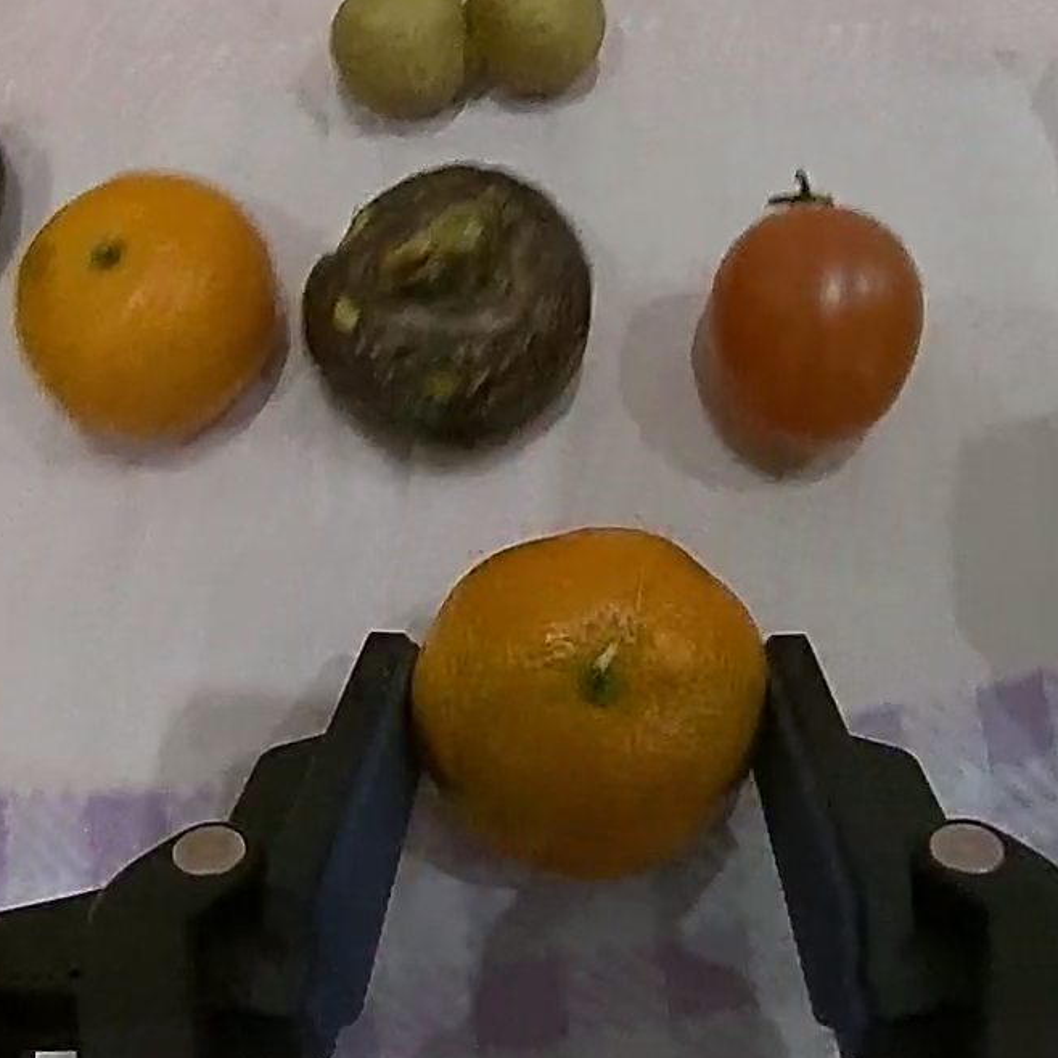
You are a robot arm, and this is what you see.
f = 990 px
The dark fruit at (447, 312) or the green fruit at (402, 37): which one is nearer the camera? dark fruit
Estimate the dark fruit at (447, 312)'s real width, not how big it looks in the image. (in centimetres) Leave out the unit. 3.9
